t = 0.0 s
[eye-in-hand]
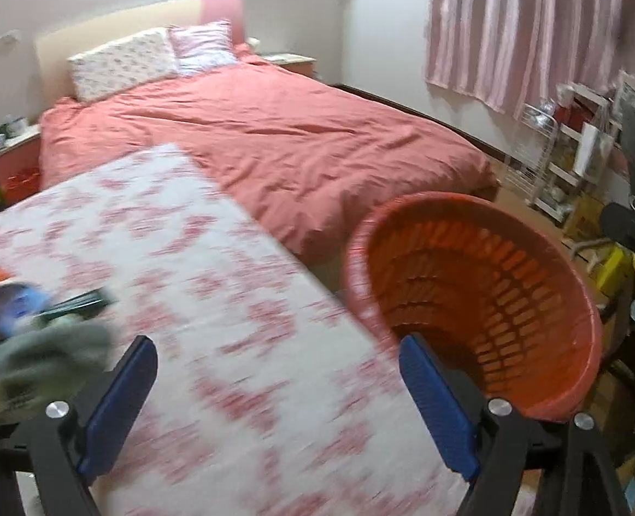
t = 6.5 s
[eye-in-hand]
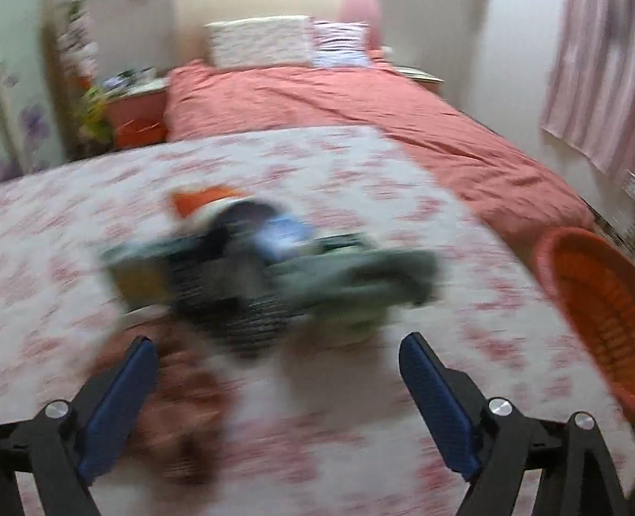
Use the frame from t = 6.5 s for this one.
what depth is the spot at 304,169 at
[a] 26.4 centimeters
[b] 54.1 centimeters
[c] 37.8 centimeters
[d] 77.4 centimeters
[c] 37.8 centimeters
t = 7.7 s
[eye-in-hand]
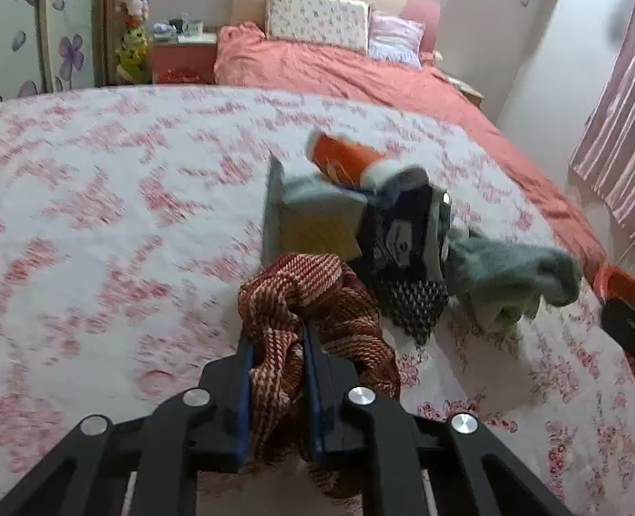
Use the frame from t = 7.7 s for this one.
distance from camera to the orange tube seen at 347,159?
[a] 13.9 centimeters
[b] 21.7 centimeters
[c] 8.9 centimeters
[b] 21.7 centimeters
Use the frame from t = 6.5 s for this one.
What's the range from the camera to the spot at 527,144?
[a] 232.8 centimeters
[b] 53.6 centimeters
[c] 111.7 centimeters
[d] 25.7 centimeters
[a] 232.8 centimeters
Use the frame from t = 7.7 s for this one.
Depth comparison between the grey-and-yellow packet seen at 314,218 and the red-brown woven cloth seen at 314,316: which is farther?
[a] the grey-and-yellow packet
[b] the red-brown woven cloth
[a] the grey-and-yellow packet
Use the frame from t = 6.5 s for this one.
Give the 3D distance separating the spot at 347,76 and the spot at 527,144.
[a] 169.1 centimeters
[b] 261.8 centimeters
[a] 169.1 centimeters
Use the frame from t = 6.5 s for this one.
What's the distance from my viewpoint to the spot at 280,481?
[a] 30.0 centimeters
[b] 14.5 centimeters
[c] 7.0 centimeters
[b] 14.5 centimeters
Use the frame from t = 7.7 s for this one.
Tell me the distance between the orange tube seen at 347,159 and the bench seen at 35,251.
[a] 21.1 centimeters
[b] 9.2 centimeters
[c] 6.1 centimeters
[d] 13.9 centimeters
[a] 21.1 centimeters
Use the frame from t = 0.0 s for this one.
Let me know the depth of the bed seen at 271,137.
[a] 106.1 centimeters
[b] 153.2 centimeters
[a] 106.1 centimeters
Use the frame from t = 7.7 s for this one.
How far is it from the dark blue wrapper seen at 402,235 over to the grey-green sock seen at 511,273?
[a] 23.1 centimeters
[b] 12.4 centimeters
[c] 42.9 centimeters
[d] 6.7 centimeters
[d] 6.7 centimeters
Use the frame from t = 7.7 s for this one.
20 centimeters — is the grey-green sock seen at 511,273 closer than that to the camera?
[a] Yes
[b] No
[a] Yes
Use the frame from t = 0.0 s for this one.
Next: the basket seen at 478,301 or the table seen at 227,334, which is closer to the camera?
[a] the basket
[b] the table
[b] the table
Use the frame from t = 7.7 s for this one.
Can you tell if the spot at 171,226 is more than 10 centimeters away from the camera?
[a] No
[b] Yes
[b] Yes
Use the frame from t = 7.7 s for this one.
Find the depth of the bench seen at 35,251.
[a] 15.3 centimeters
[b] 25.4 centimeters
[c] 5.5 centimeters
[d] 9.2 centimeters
[a] 15.3 centimeters
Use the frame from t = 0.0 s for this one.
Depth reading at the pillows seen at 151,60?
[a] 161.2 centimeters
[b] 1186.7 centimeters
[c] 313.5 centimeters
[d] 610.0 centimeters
[a] 161.2 centimeters
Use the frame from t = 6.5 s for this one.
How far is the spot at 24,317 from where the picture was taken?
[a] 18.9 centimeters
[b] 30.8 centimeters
[a] 18.9 centimeters
